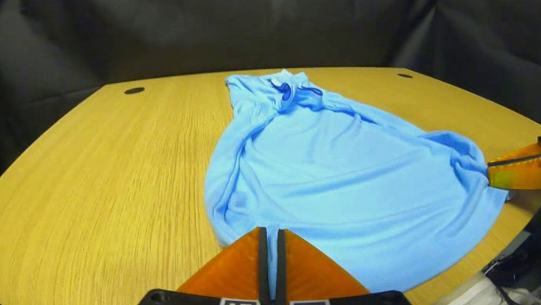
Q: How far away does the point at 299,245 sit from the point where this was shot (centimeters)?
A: Maybe 13.2 cm.
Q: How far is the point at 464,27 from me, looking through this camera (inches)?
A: It's 22.2 in away.
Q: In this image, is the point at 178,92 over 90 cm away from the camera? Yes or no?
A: no
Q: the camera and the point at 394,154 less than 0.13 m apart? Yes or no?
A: no
